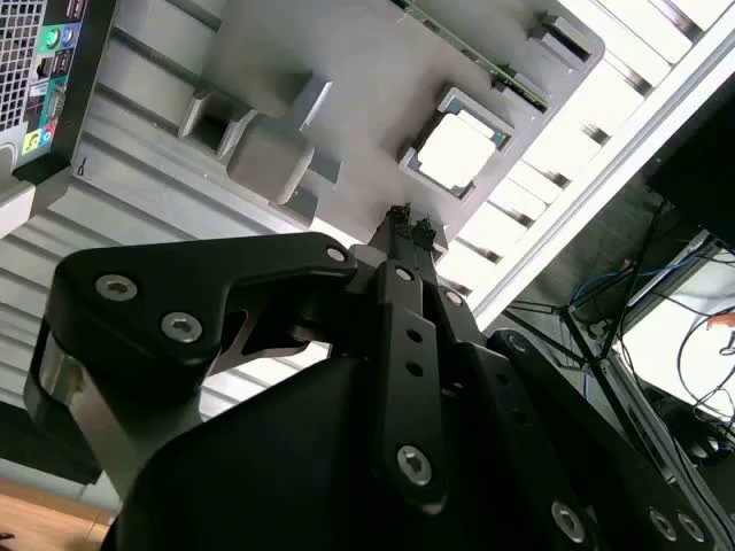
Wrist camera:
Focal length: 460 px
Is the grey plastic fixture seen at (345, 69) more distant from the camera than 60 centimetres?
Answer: No
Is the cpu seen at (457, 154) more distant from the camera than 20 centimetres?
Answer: Yes
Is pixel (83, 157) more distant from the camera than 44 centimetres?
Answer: No
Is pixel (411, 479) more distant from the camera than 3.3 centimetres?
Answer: Yes
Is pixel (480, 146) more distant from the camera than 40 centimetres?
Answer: No
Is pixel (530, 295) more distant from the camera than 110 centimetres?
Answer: Yes
